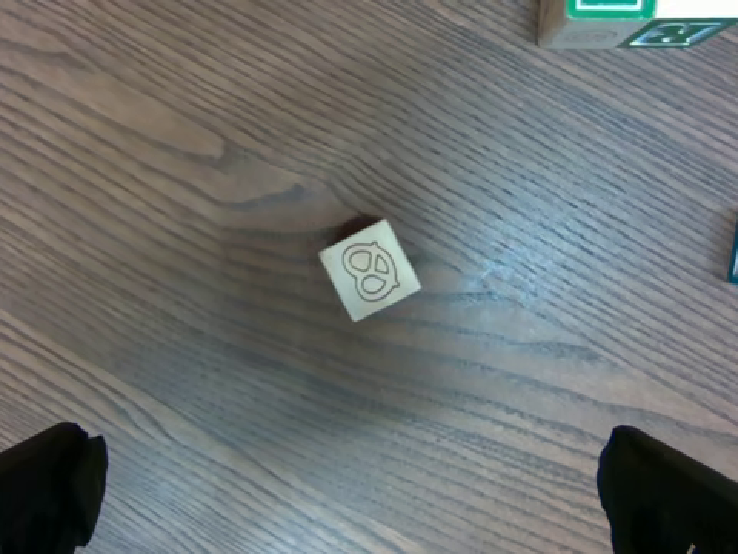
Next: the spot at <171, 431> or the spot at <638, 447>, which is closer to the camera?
The spot at <638, 447>.
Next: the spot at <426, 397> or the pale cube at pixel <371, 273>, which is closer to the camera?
The pale cube at pixel <371, 273>.
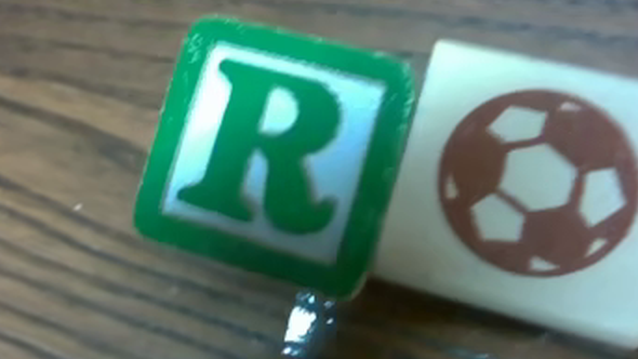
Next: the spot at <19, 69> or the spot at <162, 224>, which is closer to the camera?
The spot at <162, 224>.
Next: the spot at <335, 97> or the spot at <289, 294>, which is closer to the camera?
The spot at <335, 97>.
